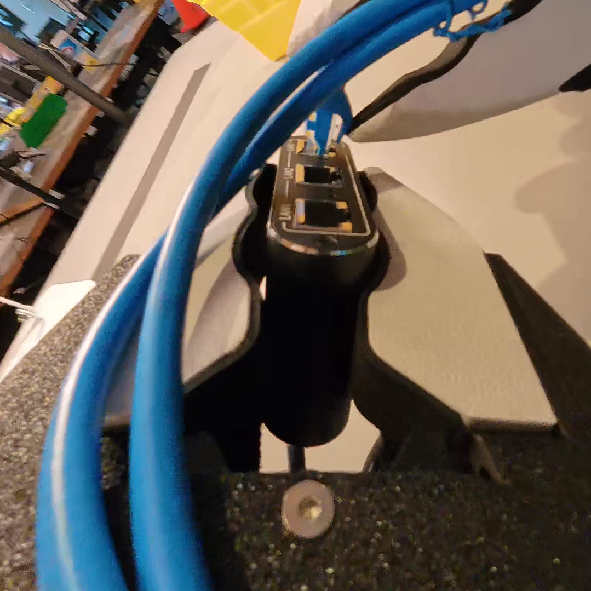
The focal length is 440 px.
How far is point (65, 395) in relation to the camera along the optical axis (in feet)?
0.223

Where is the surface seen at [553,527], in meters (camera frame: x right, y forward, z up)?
(0.028, 0.054, -0.024)

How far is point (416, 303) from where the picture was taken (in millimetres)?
82

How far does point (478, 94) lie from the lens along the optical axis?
0.339 feet

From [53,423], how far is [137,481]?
0.016 meters

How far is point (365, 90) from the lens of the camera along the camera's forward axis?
1.012 feet

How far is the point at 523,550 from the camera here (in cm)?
5.2

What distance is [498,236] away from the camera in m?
0.197

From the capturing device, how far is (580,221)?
17.5 cm

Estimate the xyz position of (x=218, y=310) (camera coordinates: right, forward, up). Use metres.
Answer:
(-0.014, 0.082, -0.001)

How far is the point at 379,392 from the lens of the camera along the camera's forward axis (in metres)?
0.075

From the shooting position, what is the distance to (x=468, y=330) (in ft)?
0.255

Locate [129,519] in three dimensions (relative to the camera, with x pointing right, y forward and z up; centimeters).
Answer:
(-1.9, 5.7, -2.4)
